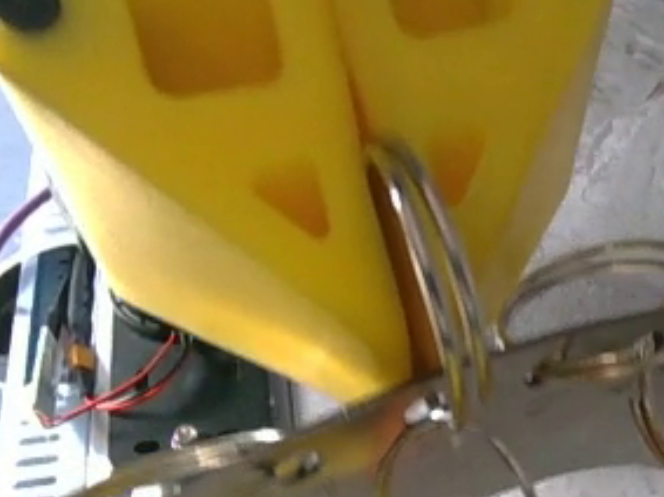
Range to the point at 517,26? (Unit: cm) about 7.3 centimetres
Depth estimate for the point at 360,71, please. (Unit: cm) about 7.2 centimetres
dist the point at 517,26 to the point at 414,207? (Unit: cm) about 1.7 centimetres
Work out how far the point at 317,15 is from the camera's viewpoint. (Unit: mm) about 72 millimetres
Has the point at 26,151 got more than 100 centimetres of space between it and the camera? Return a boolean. false
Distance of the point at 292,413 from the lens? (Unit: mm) about 426 millimetres
